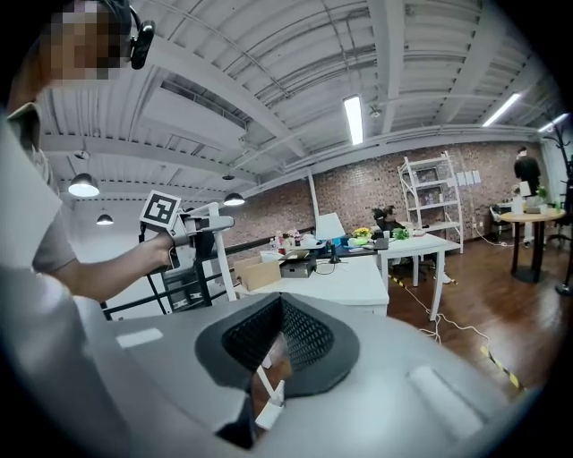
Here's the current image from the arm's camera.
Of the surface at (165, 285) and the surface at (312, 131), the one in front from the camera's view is the surface at (312, 131).
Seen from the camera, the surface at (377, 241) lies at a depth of one hundred twenty-five centimetres.
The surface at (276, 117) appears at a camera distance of two hundred centimetres.
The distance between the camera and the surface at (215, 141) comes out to one hundred ninety-nine centimetres.
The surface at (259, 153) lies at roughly two hundred forty-nine centimetres from the camera.
